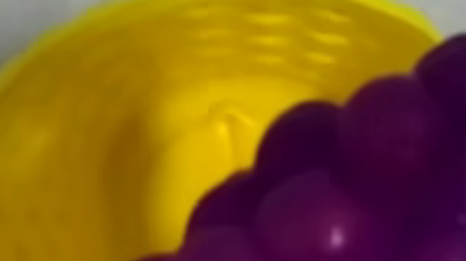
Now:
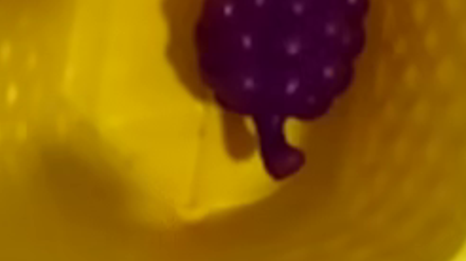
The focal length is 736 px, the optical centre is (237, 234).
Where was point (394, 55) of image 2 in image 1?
out of view
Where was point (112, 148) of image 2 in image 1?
out of view
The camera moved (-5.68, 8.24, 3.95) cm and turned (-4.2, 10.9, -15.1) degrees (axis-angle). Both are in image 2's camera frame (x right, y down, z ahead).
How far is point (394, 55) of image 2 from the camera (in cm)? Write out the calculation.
Match in image 1: out of view, so can't triangulate
Depth by eye ~ 29.2 cm
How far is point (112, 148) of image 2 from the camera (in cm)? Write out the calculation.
Match in image 1: out of view, so can't triangulate
Depth by eye ~ 31.6 cm
